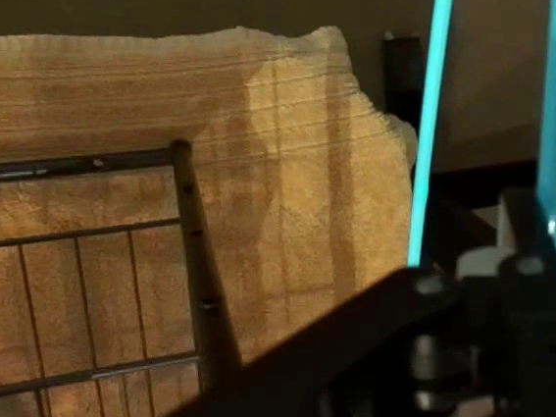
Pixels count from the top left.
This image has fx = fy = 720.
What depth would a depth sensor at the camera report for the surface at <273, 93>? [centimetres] Around 59.2 cm.
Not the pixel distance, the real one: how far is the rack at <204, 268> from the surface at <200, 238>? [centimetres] Around 3.7 cm.
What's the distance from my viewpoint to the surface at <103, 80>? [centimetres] Around 57.1 cm.
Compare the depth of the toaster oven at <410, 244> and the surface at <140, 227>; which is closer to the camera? No toaster oven visible.
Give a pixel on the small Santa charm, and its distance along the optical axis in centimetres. Not found.
